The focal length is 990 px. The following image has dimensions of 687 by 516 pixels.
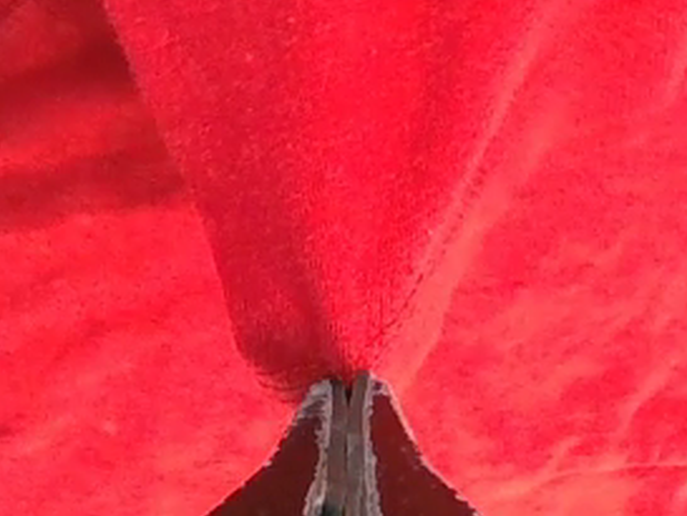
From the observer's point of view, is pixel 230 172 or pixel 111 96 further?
pixel 111 96

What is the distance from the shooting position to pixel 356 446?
0.116 meters

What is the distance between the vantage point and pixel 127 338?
20.1 cm

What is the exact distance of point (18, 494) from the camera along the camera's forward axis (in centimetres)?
20.6

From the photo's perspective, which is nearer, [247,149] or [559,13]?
[247,149]

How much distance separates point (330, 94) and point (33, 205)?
0.211 feet

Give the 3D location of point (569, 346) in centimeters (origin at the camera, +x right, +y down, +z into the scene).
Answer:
(5.8, 2.3, 25.4)

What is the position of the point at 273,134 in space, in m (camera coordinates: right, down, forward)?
(-0.010, -0.018, 0.146)

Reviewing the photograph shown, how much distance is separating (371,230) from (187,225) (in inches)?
2.52

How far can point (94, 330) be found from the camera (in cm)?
19.8

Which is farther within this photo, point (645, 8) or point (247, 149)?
point (645, 8)

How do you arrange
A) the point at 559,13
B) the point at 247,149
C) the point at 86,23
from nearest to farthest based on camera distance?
the point at 247,149 → the point at 86,23 → the point at 559,13

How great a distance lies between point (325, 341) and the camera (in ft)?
0.465

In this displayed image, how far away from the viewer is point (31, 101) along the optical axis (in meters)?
0.172

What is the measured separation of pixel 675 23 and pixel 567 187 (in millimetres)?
43

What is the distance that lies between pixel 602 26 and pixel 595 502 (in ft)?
0.470

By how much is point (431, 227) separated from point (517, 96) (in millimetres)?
76

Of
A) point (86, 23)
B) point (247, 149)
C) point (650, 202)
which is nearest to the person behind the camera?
point (247, 149)

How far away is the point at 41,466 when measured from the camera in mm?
206

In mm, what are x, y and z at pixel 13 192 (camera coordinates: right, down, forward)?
(-59, -12, 178)

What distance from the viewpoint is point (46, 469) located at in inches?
8.14

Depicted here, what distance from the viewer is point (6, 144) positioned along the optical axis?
0.174 m

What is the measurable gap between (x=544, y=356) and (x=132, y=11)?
0.141 metres
